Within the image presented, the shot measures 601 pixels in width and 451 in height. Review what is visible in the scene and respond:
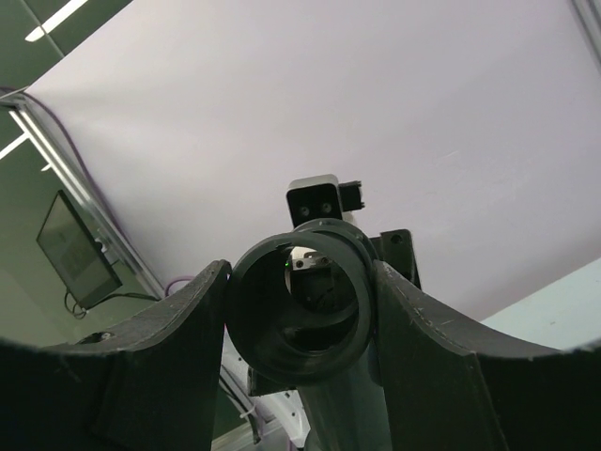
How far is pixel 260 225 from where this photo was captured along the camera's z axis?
2.644ft

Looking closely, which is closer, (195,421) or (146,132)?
(195,421)

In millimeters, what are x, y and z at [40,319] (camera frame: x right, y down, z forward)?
(-793, 277, 1091)

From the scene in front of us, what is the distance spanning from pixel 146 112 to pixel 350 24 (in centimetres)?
45.2

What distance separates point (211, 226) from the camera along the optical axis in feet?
2.673

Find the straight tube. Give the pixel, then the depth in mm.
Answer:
(290, 365), 143 mm

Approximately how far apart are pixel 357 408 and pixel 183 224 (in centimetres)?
71.6

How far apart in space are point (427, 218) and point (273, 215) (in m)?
0.329

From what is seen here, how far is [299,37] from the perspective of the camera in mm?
718

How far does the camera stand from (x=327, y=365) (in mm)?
140

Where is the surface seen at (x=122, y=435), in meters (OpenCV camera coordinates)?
(-0.031, 0.035, 0.062)

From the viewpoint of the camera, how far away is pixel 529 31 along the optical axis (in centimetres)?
69.0

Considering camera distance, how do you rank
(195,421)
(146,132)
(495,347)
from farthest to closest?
(146,132) > (195,421) > (495,347)

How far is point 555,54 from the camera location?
0.696 metres

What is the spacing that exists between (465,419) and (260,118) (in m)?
0.750

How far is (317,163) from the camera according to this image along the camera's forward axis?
0.769m

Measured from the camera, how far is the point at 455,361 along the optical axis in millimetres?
64

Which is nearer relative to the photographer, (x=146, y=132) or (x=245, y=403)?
(x=146, y=132)
